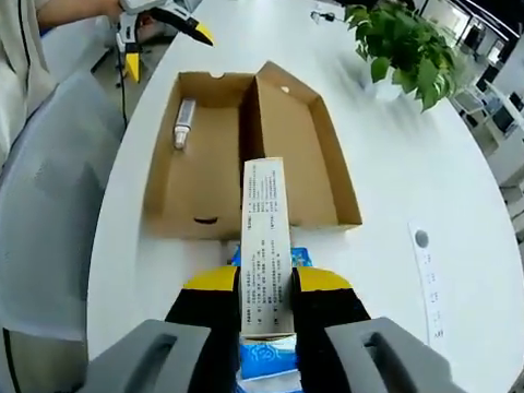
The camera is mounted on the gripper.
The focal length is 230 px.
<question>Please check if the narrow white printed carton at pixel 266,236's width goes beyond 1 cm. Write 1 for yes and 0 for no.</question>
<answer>1</answer>
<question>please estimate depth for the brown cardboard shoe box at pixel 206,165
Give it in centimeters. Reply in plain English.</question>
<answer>Relative to the camera, the brown cardboard shoe box at pixel 206,165 sits at a depth of 38.7 cm.</answer>
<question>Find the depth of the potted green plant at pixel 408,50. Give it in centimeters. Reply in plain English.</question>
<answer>In camera coordinates, the potted green plant at pixel 408,50 has a depth of 43.6 cm.</answer>
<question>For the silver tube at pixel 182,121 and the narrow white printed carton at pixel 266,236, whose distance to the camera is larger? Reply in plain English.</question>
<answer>Of the pair the silver tube at pixel 182,121 and the narrow white printed carton at pixel 266,236, the one farther out is the silver tube.</answer>
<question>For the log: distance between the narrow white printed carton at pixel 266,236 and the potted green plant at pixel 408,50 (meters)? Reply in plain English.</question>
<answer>The straight-line distance between the narrow white printed carton at pixel 266,236 and the potted green plant at pixel 408,50 is 0.569 m.</answer>
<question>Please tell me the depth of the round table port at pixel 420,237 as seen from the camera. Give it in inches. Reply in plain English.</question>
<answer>The round table port at pixel 420,237 lies at roughly 14.8 in from the camera.</answer>
